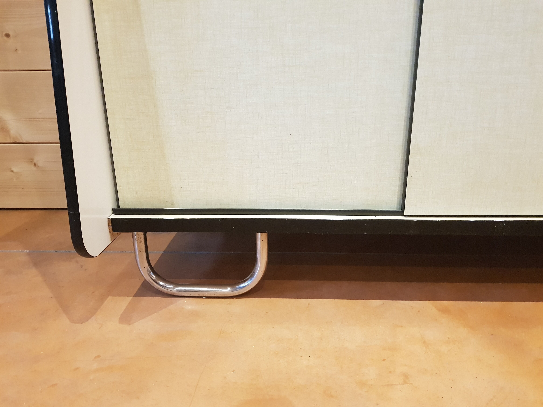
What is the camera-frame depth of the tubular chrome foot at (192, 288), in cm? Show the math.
Edges: (137, 264), (267, 264)
True span across the line of sight: about 24.6 cm
Span in pixels = 267 - 137 = 130 px
Focal length: about 410 px
Depth = focal length * true span / span in pixels = 410 * 24.6 / 130 = 77.6 cm
